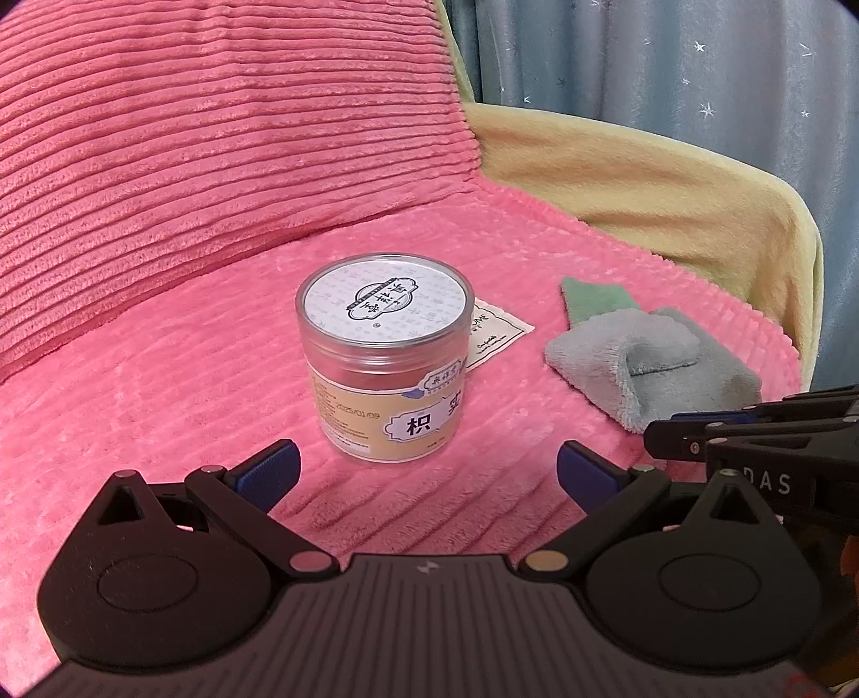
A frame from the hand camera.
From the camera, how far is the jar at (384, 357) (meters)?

Approximately 0.164m.

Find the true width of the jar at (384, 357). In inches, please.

The jar at (384, 357): about 3.0in.

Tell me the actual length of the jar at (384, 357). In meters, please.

0.115m or so.

